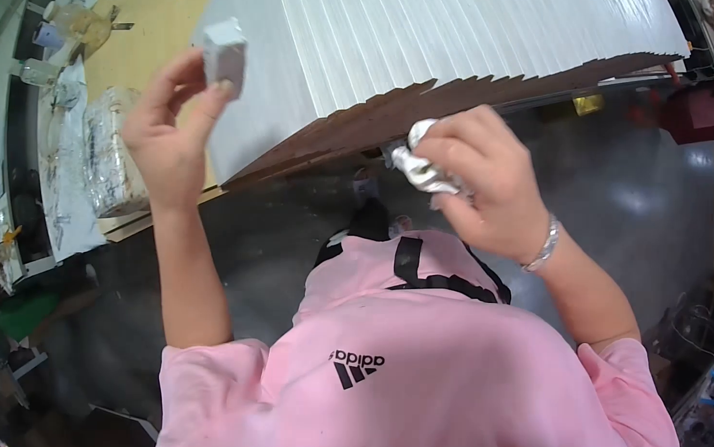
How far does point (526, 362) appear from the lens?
7.35 inches

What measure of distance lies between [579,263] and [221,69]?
1.081 feet

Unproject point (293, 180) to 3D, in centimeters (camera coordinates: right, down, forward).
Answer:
(-28.8, -19.1, 130.8)

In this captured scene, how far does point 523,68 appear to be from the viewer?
237mm

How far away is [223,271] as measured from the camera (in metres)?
1.49

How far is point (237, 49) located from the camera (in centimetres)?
15.6

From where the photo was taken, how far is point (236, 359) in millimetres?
262

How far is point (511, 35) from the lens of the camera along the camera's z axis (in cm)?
23.1

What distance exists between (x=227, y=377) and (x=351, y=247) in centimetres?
28.3

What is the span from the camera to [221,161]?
40.1 cm

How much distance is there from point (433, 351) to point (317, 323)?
0.336 feet

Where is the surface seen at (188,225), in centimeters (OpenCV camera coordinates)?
(-13.9, 0.4, 21.7)

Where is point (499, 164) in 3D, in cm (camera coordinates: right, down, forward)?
(9.6, -3.9, 18.2)

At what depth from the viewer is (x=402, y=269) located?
0.36 meters

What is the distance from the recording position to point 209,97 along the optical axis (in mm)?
172
